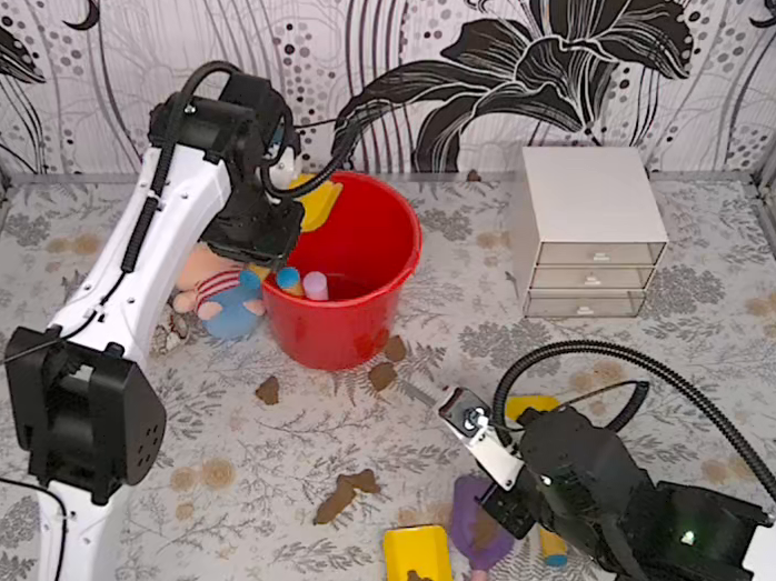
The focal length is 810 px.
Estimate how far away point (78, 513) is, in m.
0.60
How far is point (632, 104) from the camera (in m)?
1.18
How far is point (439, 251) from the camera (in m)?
1.15
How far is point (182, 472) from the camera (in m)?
0.94
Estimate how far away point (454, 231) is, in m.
1.17
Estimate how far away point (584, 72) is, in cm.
114.4
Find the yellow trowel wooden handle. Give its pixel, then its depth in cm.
(419, 559), 86.3 cm
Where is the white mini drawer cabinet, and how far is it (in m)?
(589, 234), 0.972 m
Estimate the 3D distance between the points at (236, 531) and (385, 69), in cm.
63.8
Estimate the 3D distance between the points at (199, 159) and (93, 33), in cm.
54.6
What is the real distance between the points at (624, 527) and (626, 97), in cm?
76.3
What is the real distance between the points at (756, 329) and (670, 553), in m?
0.61
